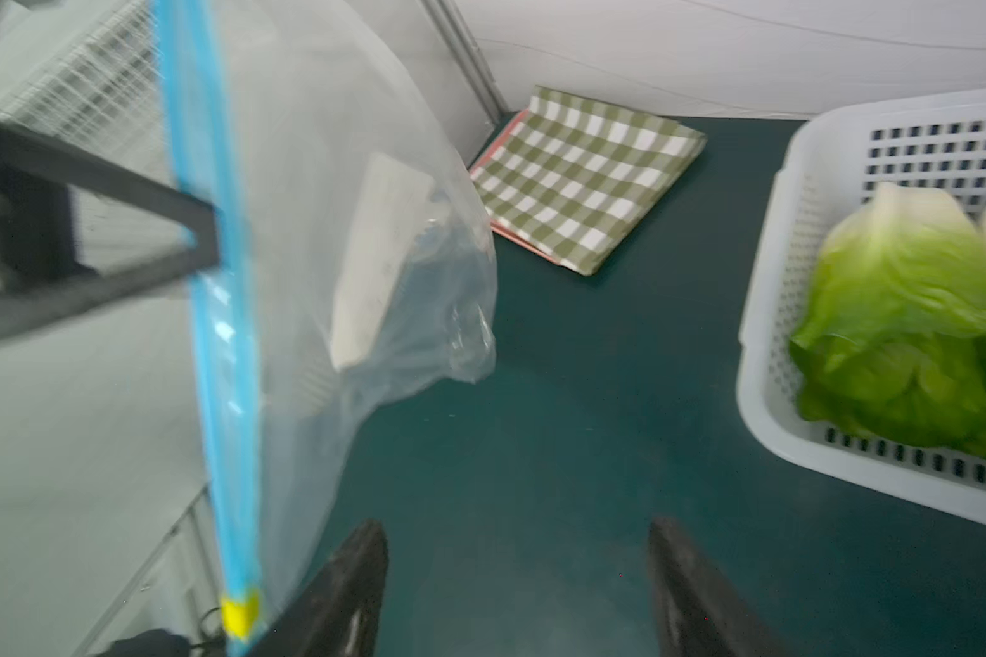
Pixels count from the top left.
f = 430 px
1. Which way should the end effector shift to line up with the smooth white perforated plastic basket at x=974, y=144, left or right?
Right
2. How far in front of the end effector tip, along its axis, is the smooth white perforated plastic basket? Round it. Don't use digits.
Twenty-eight centimetres
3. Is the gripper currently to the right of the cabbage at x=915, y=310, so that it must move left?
No
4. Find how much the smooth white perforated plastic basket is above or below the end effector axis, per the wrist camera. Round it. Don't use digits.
Up four centimetres
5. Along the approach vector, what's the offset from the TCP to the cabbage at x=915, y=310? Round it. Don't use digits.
Fourteen centimetres
